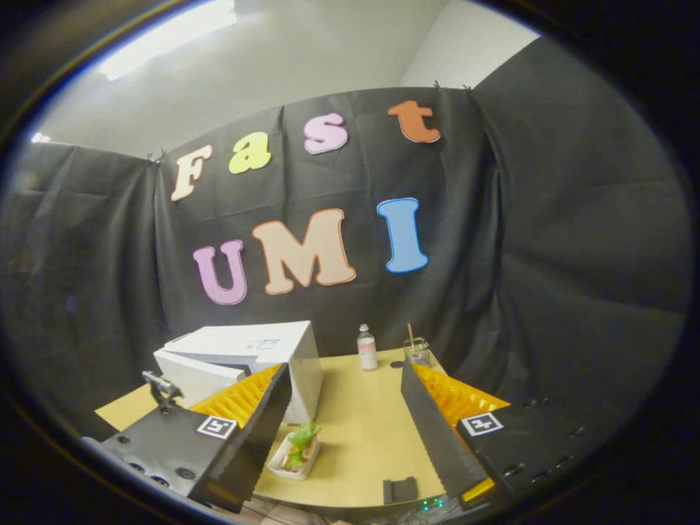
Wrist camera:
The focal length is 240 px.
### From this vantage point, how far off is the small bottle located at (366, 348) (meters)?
around 0.766 meters

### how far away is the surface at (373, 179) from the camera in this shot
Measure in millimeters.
around 856 millimeters

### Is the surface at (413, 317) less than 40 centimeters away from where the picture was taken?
no

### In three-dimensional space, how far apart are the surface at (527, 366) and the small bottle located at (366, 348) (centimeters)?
around 65.3 centimeters

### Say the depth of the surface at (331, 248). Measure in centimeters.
around 88.6 centimeters

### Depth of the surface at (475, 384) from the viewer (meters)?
around 0.824 meters

